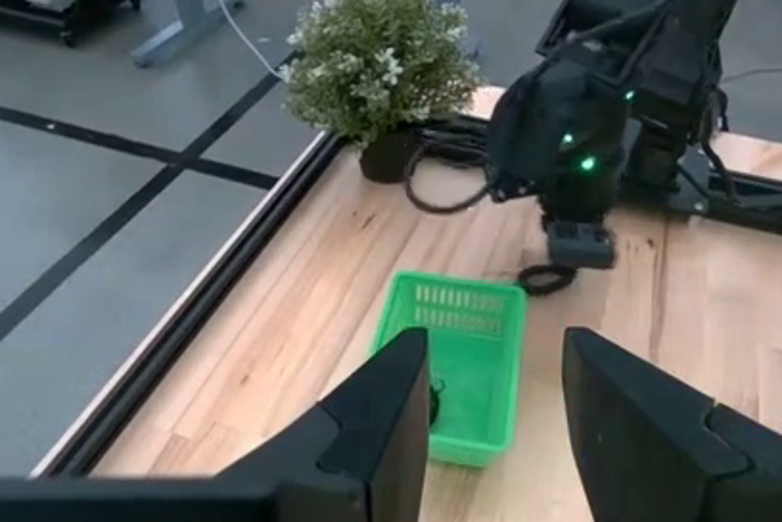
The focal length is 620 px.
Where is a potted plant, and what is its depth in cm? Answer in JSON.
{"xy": [384, 75], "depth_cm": 57.1}
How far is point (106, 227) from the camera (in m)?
1.887
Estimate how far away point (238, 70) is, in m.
2.593
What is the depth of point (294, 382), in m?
0.523
